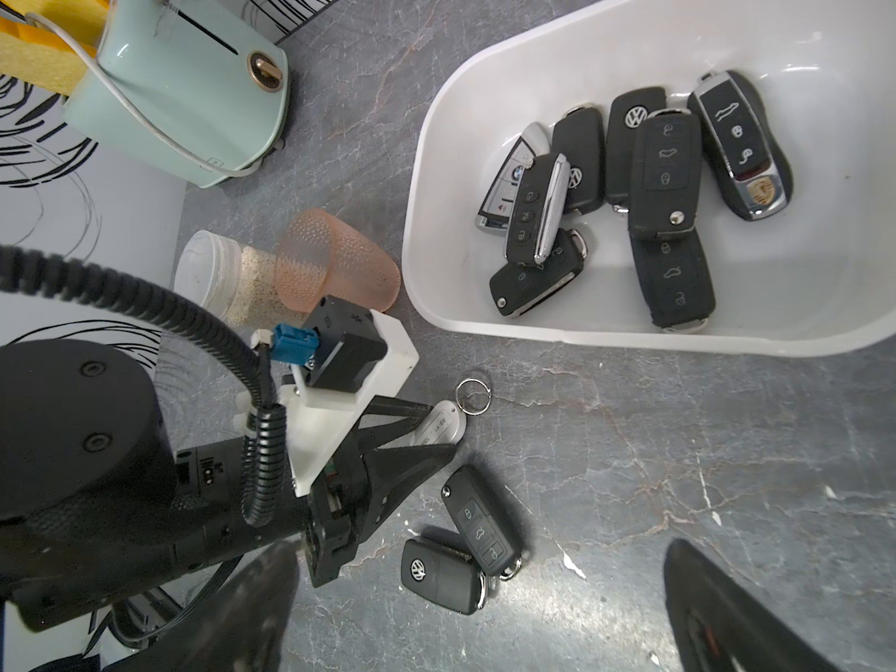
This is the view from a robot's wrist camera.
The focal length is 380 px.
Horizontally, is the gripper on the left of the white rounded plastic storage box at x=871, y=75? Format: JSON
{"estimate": true}
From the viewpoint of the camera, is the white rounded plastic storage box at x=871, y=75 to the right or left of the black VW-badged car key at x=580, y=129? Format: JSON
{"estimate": "right"}
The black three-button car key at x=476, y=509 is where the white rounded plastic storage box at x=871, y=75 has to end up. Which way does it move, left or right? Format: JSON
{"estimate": "left"}
